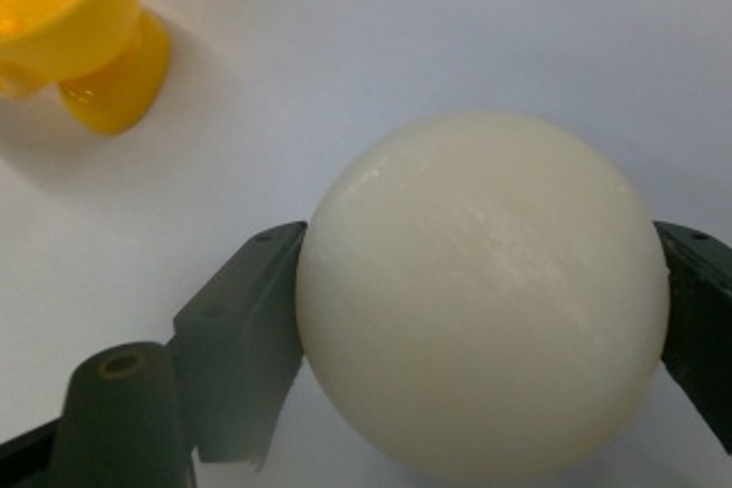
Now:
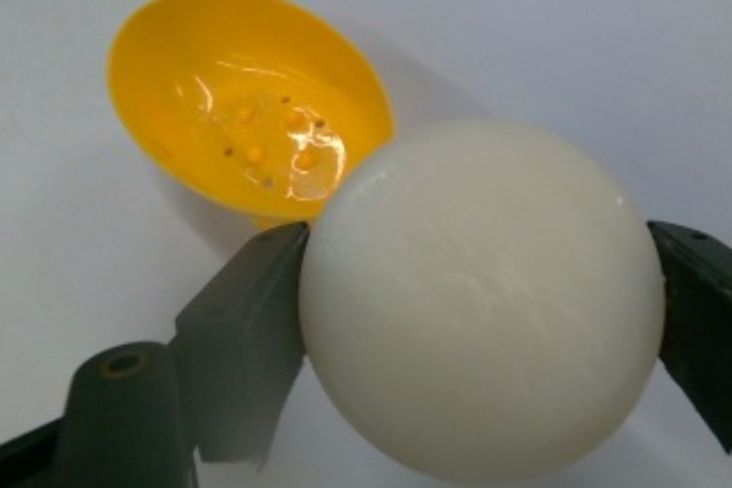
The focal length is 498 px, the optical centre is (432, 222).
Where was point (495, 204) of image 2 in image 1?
moved
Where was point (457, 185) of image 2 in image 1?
moved
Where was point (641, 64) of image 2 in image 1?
out of view
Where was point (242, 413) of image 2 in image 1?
on the gripper
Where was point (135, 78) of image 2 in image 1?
out of view
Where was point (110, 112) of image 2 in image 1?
out of view
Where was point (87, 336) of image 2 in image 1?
out of view
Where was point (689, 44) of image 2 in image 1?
out of view
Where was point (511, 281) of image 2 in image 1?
moved
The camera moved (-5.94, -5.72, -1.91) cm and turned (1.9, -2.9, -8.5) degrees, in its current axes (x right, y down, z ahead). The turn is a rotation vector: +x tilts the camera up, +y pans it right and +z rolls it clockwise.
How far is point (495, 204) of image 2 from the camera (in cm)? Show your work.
In image 1: it moved, so can't triangulate
Depth ≈ 7.8 cm
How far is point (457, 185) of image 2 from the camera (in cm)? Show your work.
In image 1: it moved, so can't triangulate
Depth ≈ 8.0 cm
